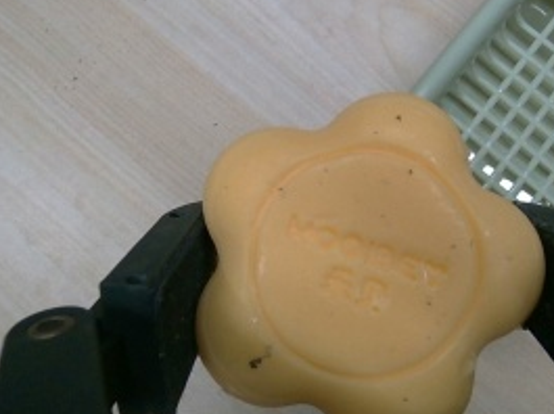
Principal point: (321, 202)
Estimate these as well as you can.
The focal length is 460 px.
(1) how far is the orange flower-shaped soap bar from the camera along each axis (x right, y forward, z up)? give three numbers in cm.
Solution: (0.9, 7.3, -1.2)
